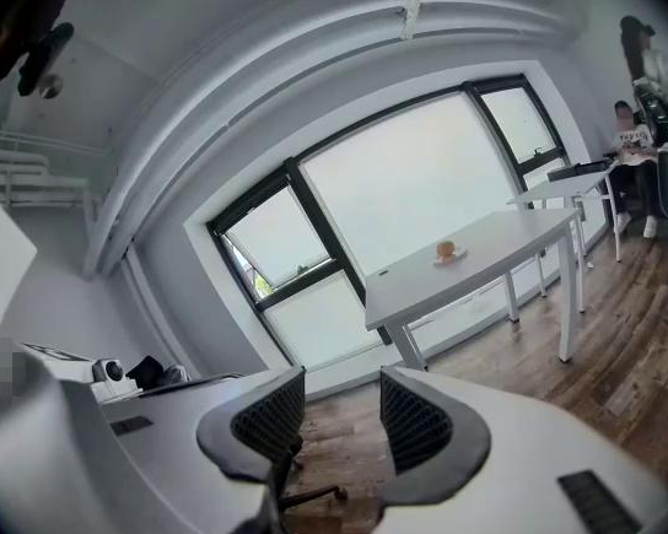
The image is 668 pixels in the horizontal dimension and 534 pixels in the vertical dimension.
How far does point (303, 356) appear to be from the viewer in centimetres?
165.4

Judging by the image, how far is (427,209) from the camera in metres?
1.294

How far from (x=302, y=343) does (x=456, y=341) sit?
1277mm

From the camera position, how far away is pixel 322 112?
947 millimetres

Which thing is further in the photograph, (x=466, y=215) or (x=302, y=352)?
(x=302, y=352)

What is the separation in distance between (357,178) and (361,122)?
0.436 metres

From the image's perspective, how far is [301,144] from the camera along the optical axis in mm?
1155

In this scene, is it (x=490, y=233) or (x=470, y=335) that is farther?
(x=470, y=335)

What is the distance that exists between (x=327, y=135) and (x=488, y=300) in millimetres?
1753

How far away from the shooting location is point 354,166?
130.2 cm

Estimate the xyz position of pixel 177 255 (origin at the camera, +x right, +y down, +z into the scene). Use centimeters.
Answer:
(-125.7, -9.7, 124.5)

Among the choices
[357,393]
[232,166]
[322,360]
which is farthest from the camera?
[322,360]

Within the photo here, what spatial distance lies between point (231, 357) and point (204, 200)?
1251 mm

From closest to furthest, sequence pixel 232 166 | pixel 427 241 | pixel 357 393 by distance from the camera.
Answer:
pixel 232 166
pixel 357 393
pixel 427 241

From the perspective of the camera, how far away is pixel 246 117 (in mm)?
913

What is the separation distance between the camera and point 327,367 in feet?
5.024

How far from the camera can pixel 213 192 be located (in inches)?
43.93

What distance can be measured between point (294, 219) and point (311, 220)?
10.08 inches

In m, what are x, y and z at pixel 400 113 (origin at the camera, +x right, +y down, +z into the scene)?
(0.512, -1.208, 1.168)

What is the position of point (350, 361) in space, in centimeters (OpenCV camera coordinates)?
(13.8, 80.4, 146.4)

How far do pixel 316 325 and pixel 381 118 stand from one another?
1.763 meters

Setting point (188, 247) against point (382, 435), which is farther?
point (188, 247)

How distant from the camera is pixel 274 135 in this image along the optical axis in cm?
100.4
